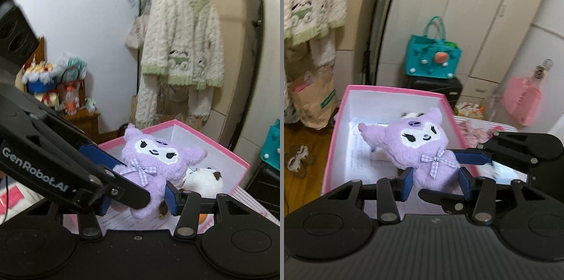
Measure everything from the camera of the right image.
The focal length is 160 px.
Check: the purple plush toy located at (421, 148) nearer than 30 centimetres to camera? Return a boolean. True
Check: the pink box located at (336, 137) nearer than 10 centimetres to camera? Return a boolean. False
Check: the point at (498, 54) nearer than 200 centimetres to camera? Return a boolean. True
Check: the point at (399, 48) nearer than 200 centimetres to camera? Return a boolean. True
